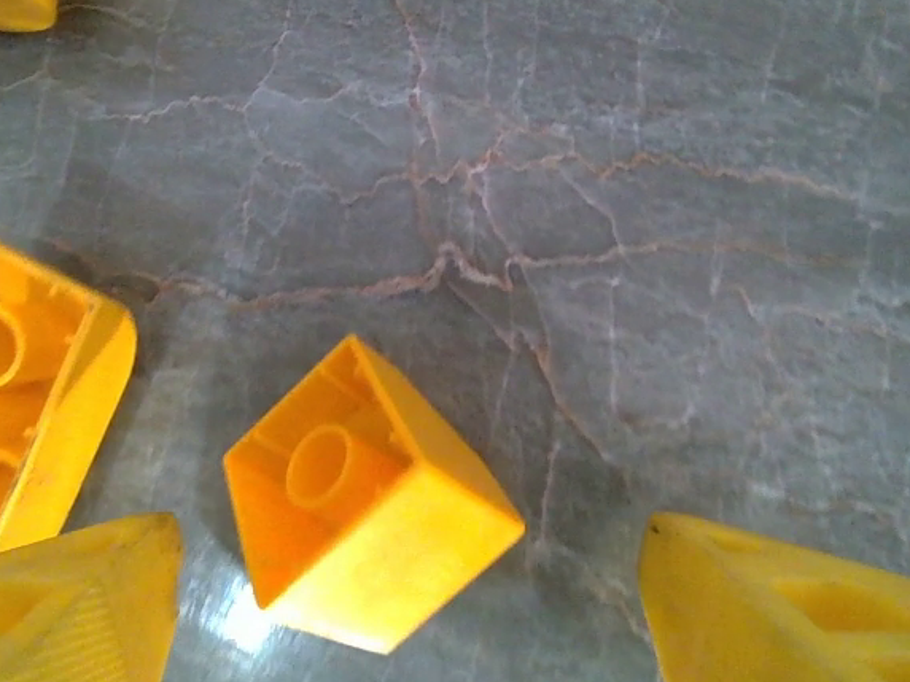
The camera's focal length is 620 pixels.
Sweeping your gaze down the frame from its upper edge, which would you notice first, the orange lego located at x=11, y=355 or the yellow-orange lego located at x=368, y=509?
the orange lego

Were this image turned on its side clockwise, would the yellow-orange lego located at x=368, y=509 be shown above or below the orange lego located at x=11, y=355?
below

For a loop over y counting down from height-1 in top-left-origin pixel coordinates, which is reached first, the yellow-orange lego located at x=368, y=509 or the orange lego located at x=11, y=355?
the yellow-orange lego

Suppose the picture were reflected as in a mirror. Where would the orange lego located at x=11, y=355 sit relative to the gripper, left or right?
right

